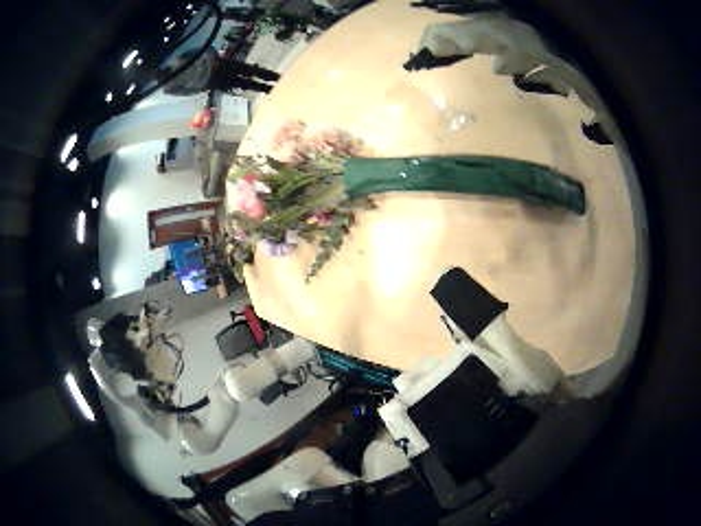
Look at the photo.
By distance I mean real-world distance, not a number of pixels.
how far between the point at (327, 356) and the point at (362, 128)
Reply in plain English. The distance from the point at (327, 356) to the point at (362, 128) is 0.615 metres.
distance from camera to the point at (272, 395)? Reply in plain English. In this image, the depth of the point at (272, 395) is roughly 1.156 metres.
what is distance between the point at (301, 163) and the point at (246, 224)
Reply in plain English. The distance of the point at (301, 163) from the point at (246, 224) is about 0.121 metres.
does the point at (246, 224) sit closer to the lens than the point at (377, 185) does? No
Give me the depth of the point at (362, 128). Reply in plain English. In camera coordinates, the point at (362, 128) has a depth of 0.202 metres.
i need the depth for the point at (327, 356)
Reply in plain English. The distance from the camera to the point at (327, 356) is 0.513 metres.
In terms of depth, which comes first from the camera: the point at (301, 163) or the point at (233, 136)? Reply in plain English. Of the two, the point at (301, 163) and the point at (233, 136), the one nearest the camera is the point at (301, 163).
